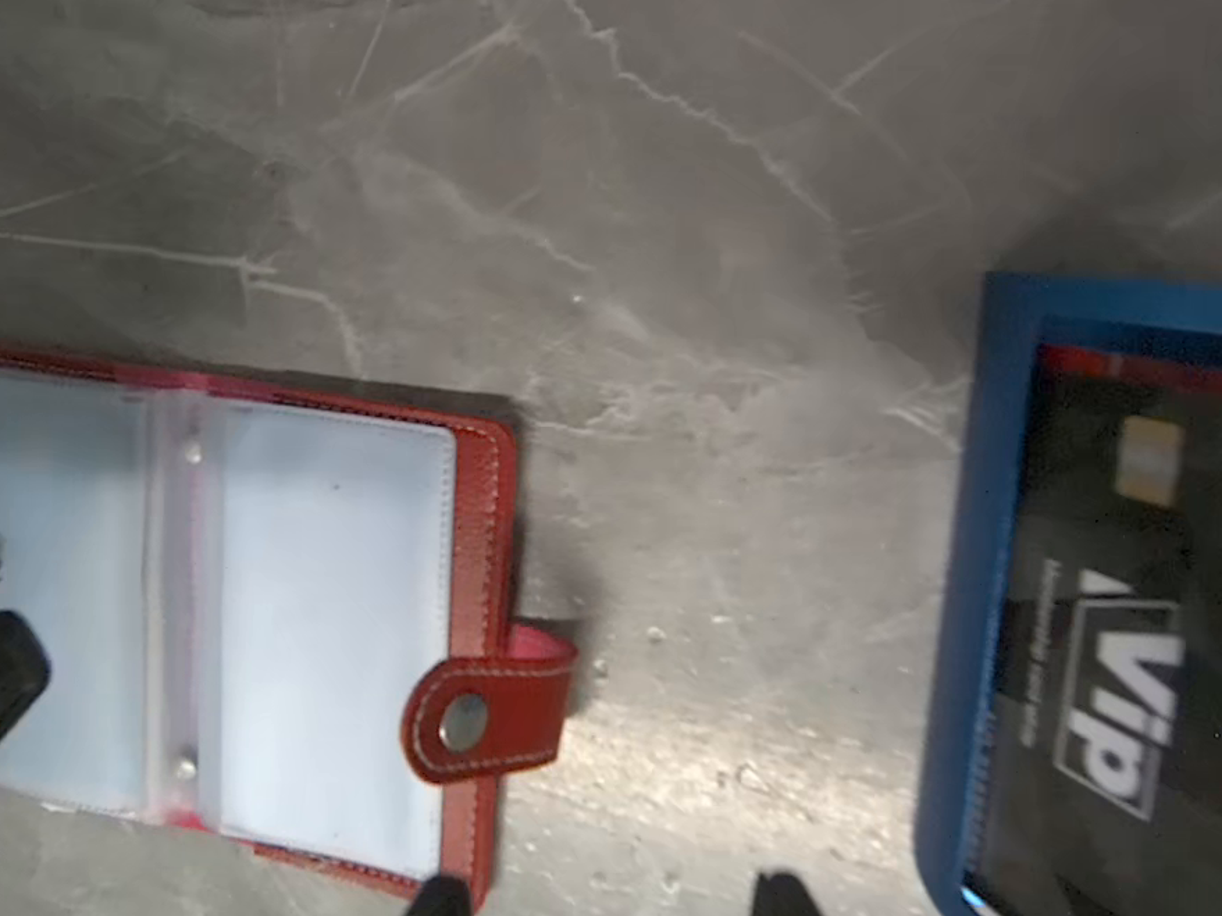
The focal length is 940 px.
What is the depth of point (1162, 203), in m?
0.162
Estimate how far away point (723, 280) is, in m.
0.183
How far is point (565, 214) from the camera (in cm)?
19.0
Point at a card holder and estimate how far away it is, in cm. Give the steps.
Location: (257, 545)
Edges: (191, 827), (265, 384)
Span in the image = √((265 − 191)² + (827 − 384)²) = 449 px
Real span ≈ 10.4 cm
Distance = focal length × real span / span in the image = 940 × 10.4 / 449 = 21.8 cm
